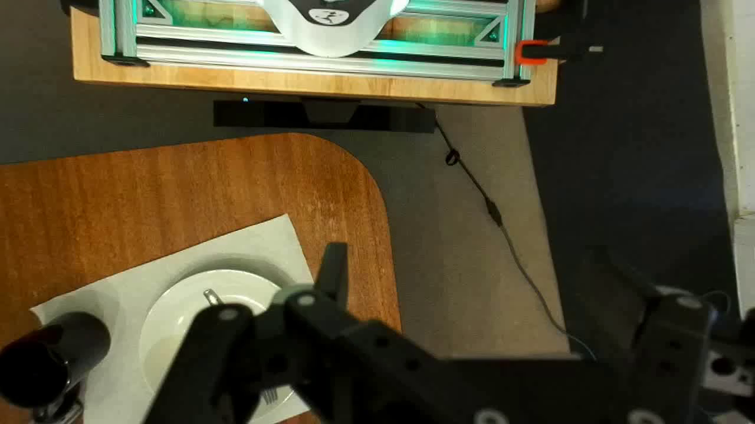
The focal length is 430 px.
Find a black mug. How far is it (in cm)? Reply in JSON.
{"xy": [40, 381], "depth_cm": 53.0}
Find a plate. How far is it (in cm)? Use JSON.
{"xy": [242, 287], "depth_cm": 58.8}
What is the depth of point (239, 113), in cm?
127.5
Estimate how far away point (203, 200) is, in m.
0.584
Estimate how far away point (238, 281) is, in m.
0.584
